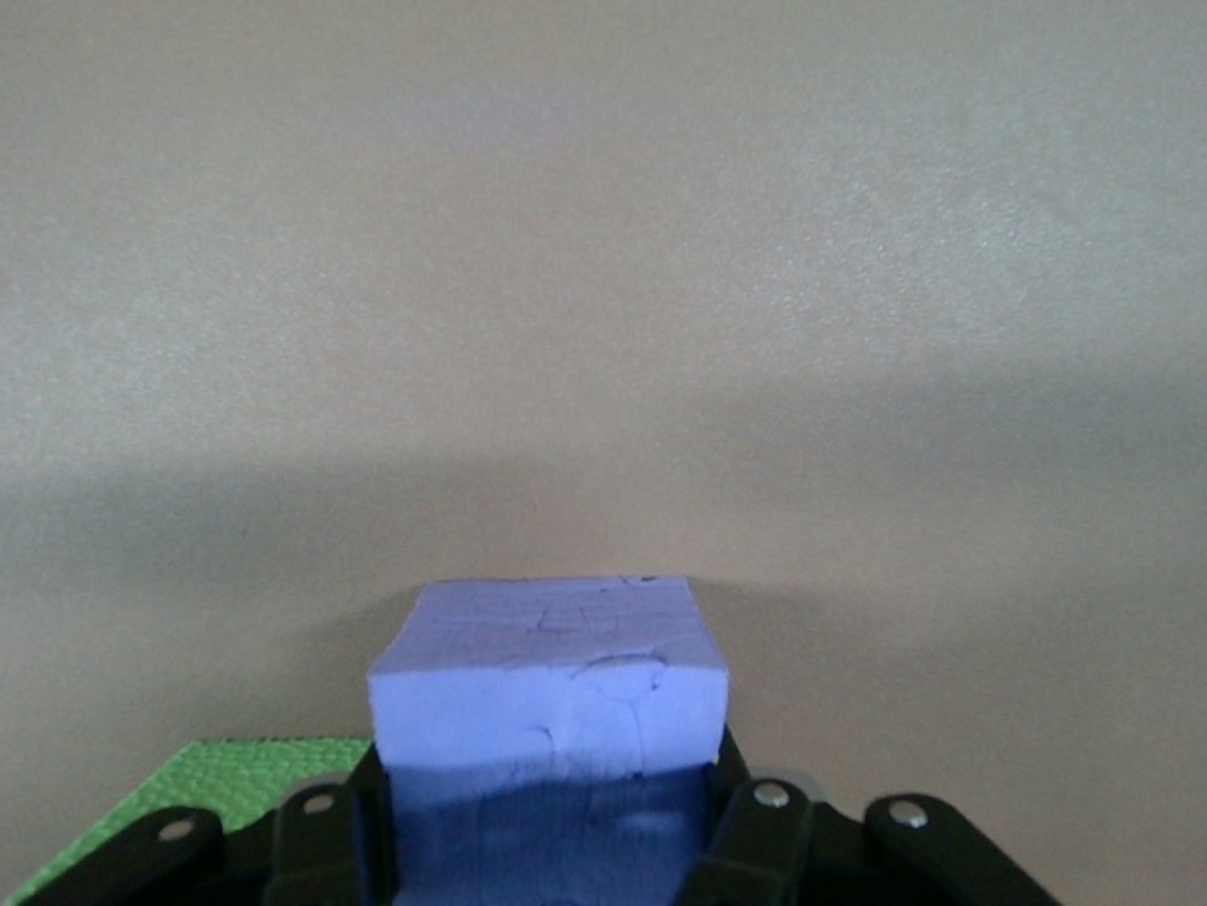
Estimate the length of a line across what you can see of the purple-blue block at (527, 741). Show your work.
Physical size ≈ 5.8 cm
Edge pixels: (376, 741), (719, 741)
Apparent size = 719 − 376 = 343 px
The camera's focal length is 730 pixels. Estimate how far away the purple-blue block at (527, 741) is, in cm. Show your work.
Distance = focal length × physical size / apparent size = 730 × 5.8 / 343 = 12.3 cm
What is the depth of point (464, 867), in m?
0.12
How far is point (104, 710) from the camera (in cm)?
18.3
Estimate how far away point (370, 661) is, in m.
0.18
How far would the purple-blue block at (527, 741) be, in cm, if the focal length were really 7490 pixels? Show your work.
Distance = focal length × physical size / apparent size = 7490 × 5.8 / 343 = 126.7 cm
